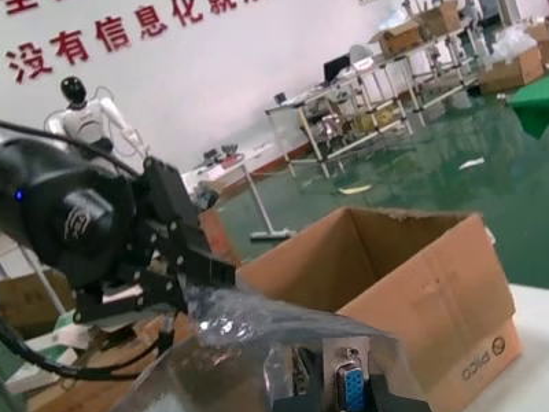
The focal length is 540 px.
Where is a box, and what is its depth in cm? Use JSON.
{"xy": [419, 276], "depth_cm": 49.4}
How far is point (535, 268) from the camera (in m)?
2.039
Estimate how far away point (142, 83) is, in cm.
481.5
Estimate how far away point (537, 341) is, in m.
0.576
